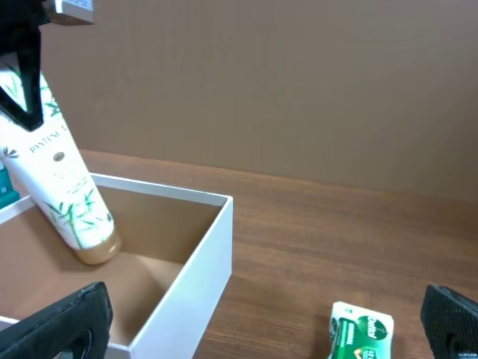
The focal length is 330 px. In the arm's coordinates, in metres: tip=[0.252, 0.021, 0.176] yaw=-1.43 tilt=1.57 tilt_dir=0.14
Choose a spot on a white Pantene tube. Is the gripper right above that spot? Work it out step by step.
White Pantene tube: at (38, 154)
Going straight down, the gripper lands: below the image
Offset right in the image ≈ -0.198 m
Offset up in the image ≈ 0.181 m
Image right, in the arm's axes = (cos(yaw), sin(yaw)) = (cos(-1.43), sin(-1.43)) = (0.140, -0.990)
Image up, in the arm's axes = (-sin(yaw), cos(yaw)) = (0.990, 0.140)
Move = offset right × image right + offset up × image up = -0.198 × (0.140, -0.990) + 0.181 × (0.990, 0.140) = (0.151, 0.221) m
New position = tip + move = (0.252, 0.021) + (0.151, 0.221) = (0.403, 0.242) m
Distance to move = √(0.151² + 0.221²) = 0.268 m
Lined up (within 0.02 m)? 0.268 ≥ 0.02, so no
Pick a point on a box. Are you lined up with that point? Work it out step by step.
Box: at (20, 270)
Going straight down, the gripper lands: below the image
Offset right in the image ≈ -0.231 m
Offset up in the image ≈ 0.168 m
Image right, in the arm's axes = (cos(yaw), sin(yaw)) = (cos(-1.43), sin(-1.43)) = (0.140, -0.990)
Image up, in the arm's axes = (-sin(yaw), cos(yaw)) = (0.990, 0.140)
Move = offset right × image right + offset up × image up = -0.231 × (0.140, -0.990) + 0.168 × (0.990, 0.140) = (0.134, 0.252) m
New position = tip + move = (0.252, 0.021) + (0.134, 0.252) = (0.386, 0.273) m
Distance to move = √(0.134² + 0.252²) = 0.285 m
Lined up (within 0.02 m)? 0.285 ≥ 0.02, so no
